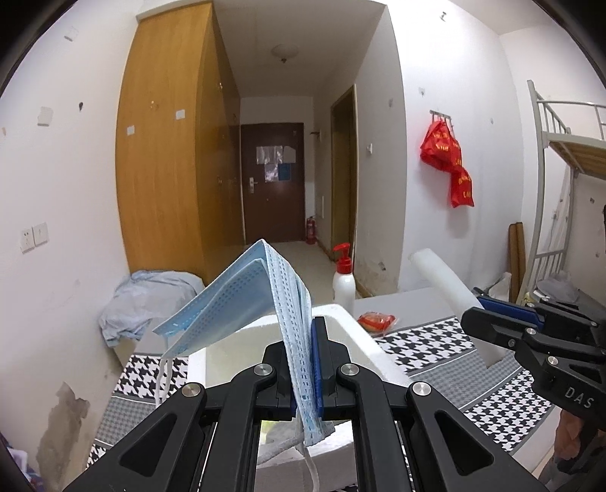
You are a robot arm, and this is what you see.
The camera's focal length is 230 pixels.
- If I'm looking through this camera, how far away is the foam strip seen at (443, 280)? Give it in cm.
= 14.4
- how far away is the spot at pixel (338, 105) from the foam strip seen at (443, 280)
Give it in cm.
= 278.8
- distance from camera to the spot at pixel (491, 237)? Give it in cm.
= 155.4
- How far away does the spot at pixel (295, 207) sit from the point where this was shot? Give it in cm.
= 385.0
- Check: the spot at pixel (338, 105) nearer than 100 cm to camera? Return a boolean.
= false
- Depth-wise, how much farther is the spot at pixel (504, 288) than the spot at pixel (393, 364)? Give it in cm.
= 137.3
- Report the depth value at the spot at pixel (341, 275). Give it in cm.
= 41.1
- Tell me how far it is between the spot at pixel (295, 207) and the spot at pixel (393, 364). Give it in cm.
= 382.0
